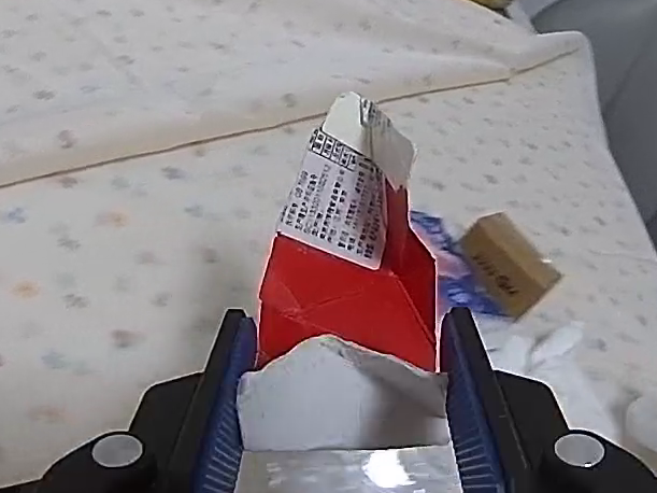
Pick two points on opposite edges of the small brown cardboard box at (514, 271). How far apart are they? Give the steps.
Actual size: about 4.5 cm
Opposite edges: (472, 226), (539, 299)
Size in the image = sqrt((539 - 472)^2 + (299 - 226)^2) = 99 px
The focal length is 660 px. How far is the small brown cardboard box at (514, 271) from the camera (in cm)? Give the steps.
Distance from the camera = focal length * actual size / size in the image = 660 * 4.5 / 99 = 30.0 cm
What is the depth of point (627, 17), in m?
0.693
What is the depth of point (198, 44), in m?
0.361
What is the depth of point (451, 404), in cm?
10.9
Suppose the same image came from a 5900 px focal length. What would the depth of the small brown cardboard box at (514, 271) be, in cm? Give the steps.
Distance from the camera = focal length * actual size / size in the image = 5900 * 4.5 / 99 = 268.2 cm
